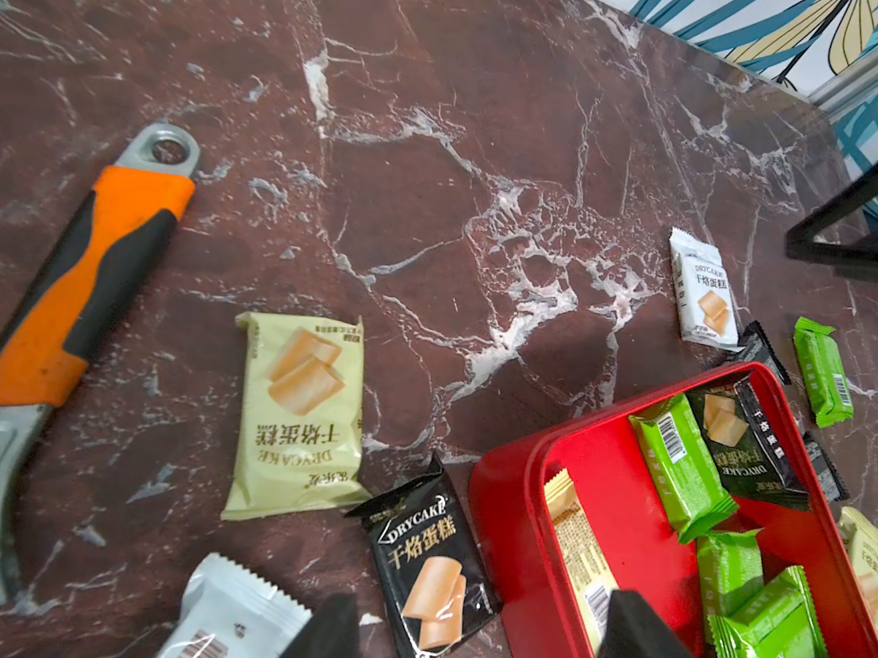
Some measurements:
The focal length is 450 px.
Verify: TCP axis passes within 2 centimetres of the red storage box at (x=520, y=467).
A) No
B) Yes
A
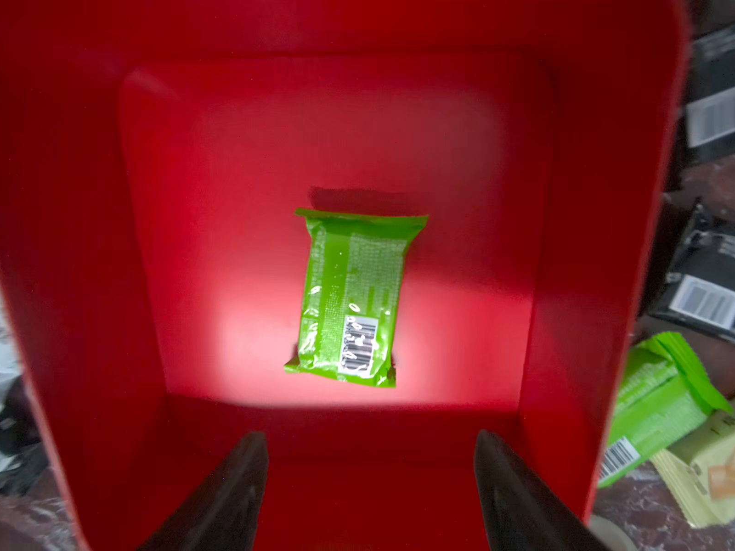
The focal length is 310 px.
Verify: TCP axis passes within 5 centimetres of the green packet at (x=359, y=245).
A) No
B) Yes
B
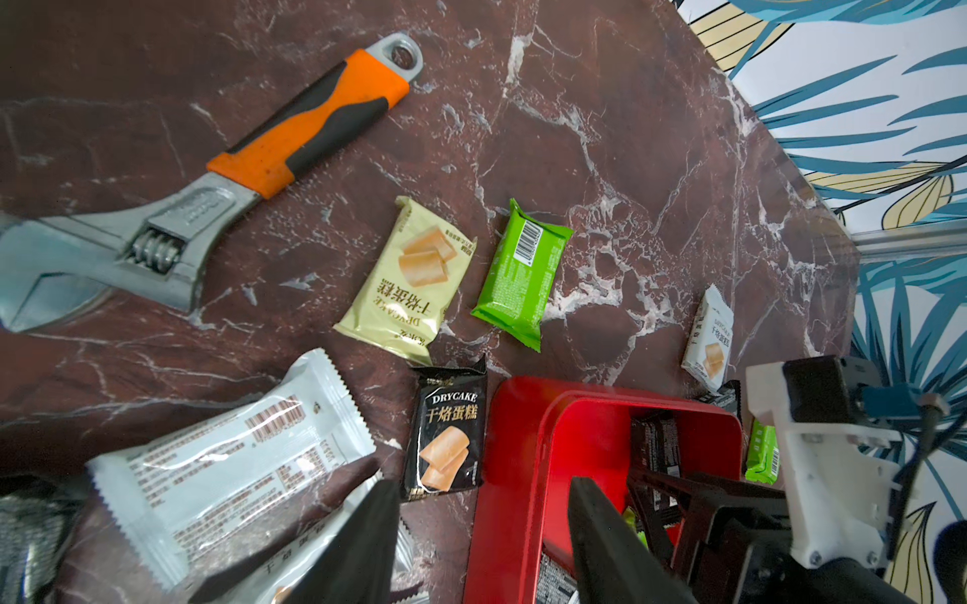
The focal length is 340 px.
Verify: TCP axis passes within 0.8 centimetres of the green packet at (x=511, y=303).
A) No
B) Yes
A
